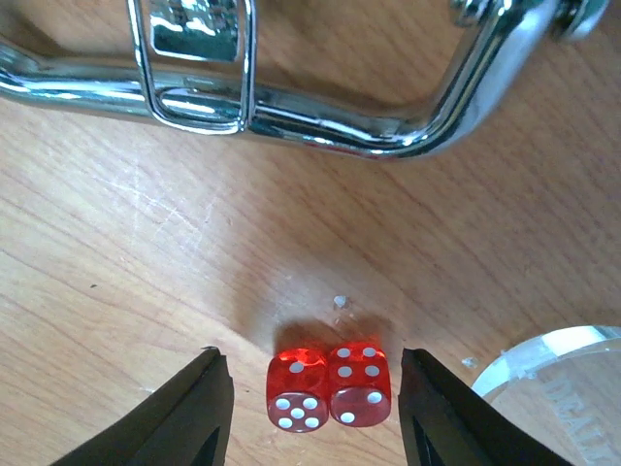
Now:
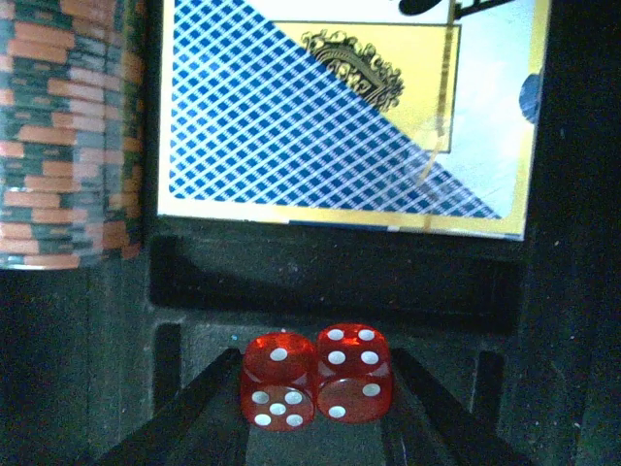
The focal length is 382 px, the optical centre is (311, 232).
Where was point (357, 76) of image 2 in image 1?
out of view
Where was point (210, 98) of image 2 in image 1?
out of view
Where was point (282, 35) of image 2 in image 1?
out of view
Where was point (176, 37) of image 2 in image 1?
out of view
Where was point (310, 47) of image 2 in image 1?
out of view
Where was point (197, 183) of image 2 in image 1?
out of view
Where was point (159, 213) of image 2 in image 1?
out of view
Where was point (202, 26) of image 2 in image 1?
out of view
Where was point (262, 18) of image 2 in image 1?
out of view
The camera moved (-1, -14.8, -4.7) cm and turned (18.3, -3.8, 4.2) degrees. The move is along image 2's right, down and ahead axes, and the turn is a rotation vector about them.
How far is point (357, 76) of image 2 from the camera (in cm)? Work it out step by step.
Same point in image 1: out of view, so can't triangulate
Depth ≈ 8.8 cm
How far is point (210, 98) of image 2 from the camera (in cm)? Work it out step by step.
Same point in image 1: out of view, so can't triangulate
Depth ≈ 9.2 cm
